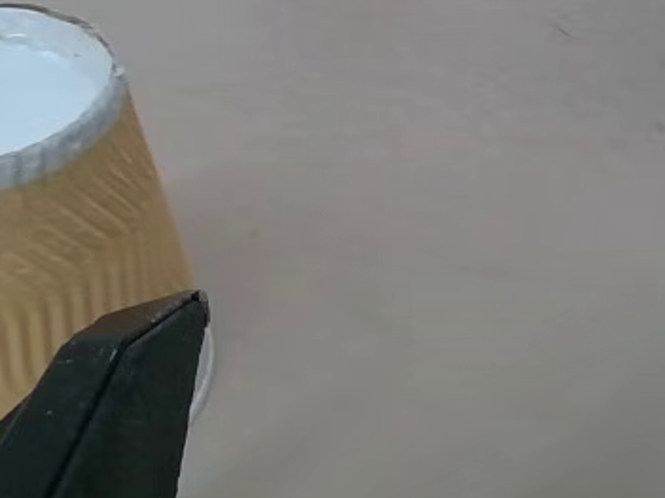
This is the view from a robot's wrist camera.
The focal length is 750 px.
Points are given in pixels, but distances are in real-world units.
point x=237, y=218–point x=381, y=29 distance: 12.9 cm.
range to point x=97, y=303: 15.4 cm.
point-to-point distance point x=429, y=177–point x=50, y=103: 13.8 cm.
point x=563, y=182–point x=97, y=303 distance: 15.9 cm.
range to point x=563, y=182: 24.7 cm.
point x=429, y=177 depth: 24.8 cm.
